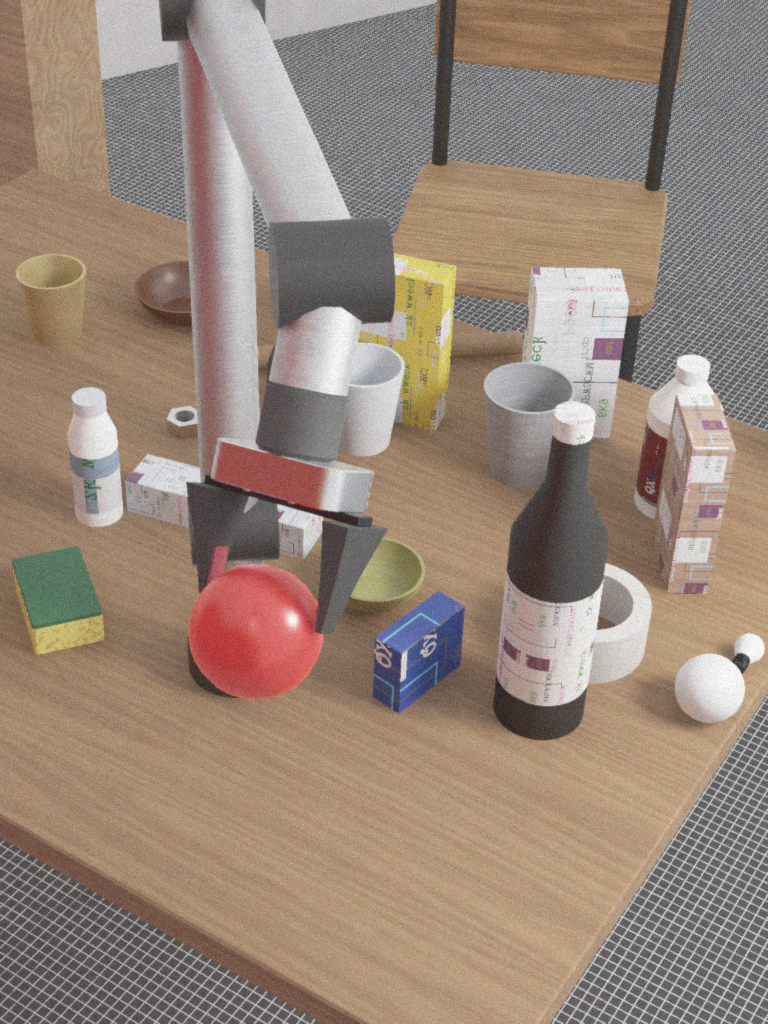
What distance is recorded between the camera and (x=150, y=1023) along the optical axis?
211.7cm

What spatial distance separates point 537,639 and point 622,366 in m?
1.476

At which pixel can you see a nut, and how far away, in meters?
(183, 423), 1.684 meters

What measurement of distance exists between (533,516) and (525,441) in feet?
1.117

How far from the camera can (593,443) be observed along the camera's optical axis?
170.8 cm

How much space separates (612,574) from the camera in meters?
1.472

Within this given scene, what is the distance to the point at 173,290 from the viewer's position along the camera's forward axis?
6.224 feet

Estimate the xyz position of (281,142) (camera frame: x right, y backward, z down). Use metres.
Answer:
(-0.063, -1.024, -0.225)

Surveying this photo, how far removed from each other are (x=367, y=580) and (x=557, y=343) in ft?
1.037

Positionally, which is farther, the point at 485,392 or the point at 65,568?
the point at 485,392

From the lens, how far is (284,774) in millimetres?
1340

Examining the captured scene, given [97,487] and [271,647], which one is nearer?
[271,647]

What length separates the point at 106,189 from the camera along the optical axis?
8.790ft

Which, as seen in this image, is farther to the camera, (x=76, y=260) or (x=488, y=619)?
(x=76, y=260)

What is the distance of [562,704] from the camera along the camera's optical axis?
1356mm

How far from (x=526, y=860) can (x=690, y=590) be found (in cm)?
35.7

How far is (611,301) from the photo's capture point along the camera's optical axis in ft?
5.295

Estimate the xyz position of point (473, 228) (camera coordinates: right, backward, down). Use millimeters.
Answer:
(150, -2814, -476)

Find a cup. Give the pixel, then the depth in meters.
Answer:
[522, 430], 1.589 meters
